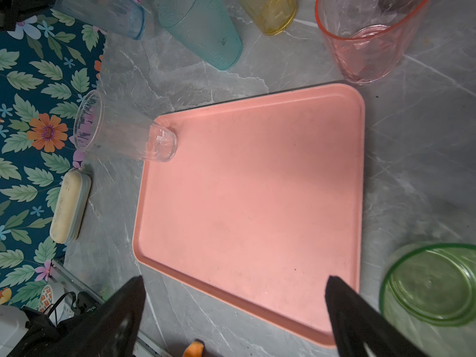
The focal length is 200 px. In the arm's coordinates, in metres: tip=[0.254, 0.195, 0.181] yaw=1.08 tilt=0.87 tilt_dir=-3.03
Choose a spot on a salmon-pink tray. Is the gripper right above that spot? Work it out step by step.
Salmon-pink tray: pixel (249, 218)
Going straight down, the gripper lands at: (311, 249)
Error right in the image: about -0.079 m
Error up in the image: about 0.034 m
Image right, in the arm's axes = (cos(yaw), sin(yaw)) = (cos(1.08), sin(1.08)) = (0.471, 0.882)
Image up, in the arm's axes = (-sin(yaw), cos(yaw)) = (-0.882, 0.471)
Move = error right * image right + error up * image up = -0.079 * (0.471, 0.882) + 0.034 * (-0.882, 0.471) = (-0.067, -0.054) m
New position = tip + move = (0.254, 0.195) + (-0.067, -0.054) = (0.187, 0.141) m
Length of the move = sqrt((-0.067)^2 + (-0.054)^2) = 0.086 m
Lined up (within 0.02 m)? 0.086 >= 0.02, so no
